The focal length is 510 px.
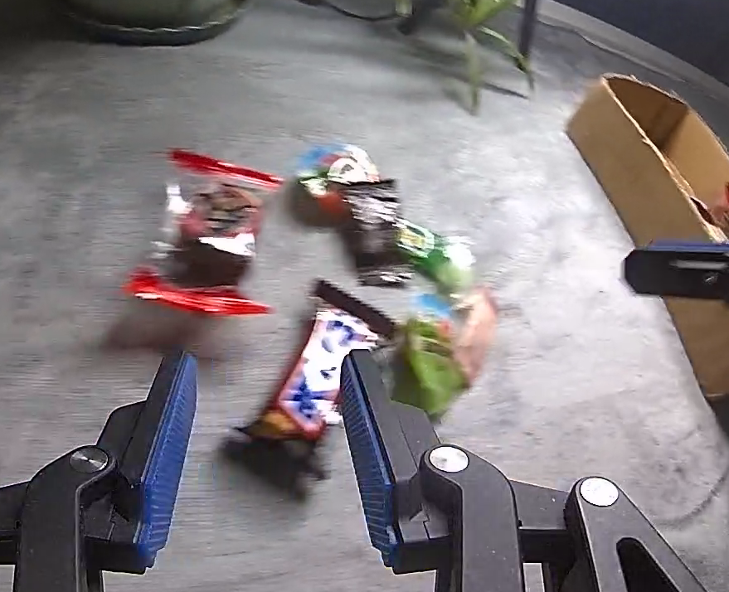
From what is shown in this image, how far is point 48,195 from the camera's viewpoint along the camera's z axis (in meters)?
0.202

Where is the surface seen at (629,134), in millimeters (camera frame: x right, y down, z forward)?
(203, -110, 332)

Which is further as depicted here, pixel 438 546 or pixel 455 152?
pixel 455 152

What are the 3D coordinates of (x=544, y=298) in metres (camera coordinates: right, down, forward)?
(0.104, 0.003, 0.283)

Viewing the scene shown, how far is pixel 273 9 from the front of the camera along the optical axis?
35.0 centimetres

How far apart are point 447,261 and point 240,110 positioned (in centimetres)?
14.5

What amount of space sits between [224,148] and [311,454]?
0.167 m

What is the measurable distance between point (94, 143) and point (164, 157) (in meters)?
0.039

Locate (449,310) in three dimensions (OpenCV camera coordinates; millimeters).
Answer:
(40, 7, 237)

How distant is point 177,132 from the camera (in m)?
0.250

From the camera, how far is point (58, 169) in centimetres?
21.1

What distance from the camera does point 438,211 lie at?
11.35 inches

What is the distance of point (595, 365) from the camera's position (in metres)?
0.272

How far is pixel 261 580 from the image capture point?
0.526 ft

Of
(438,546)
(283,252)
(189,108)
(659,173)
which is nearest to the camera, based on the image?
(438,546)

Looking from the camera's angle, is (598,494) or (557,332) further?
(557,332)

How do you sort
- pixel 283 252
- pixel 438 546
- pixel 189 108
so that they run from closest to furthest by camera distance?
pixel 438 546 < pixel 283 252 < pixel 189 108

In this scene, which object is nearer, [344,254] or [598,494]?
[598,494]

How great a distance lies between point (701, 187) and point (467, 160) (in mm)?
294

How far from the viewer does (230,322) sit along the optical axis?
207 mm

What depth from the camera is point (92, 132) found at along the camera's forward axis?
230 millimetres

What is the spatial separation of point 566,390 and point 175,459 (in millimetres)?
220

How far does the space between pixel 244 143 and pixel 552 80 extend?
0.346 meters
